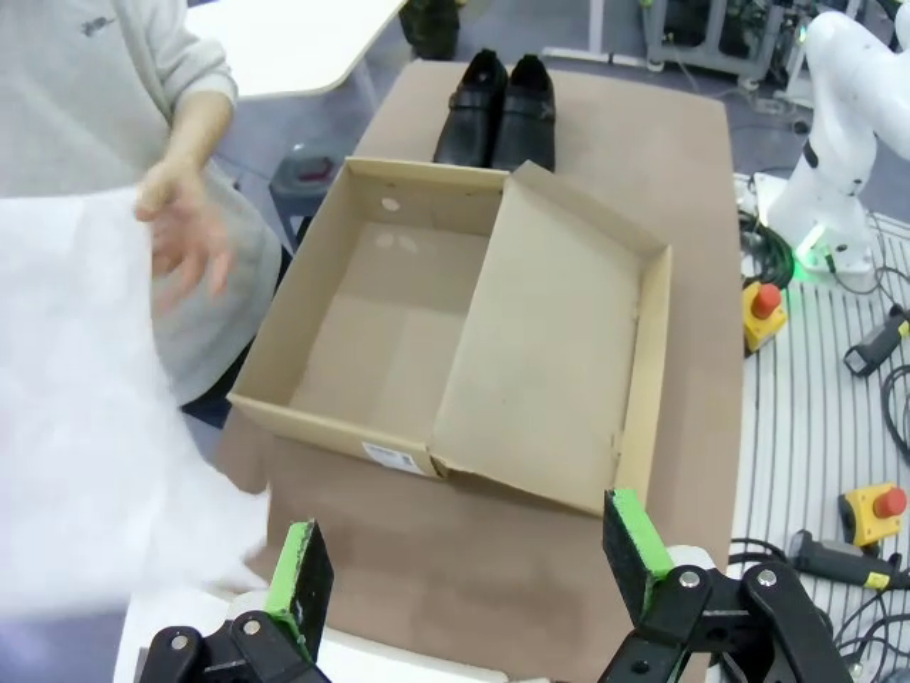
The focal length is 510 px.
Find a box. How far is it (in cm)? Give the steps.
Pixel: (403, 373)
Endpoints: (286, 277), (663, 362)
Span in the image = sqrt((663 - 286)^2 + (362 - 277)^2) = 386 px
Actual span ≈ 43.5 cm
Depth = focal length * actual span / span in the image = 510 * 43.5 / 386 = 57.5 cm
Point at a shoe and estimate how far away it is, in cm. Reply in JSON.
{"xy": [526, 138], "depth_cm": 66.5}
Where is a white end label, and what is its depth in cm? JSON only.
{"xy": [405, 458], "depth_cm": 49.1}
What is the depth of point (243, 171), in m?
2.087
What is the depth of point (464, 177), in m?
0.584
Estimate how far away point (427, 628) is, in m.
0.488
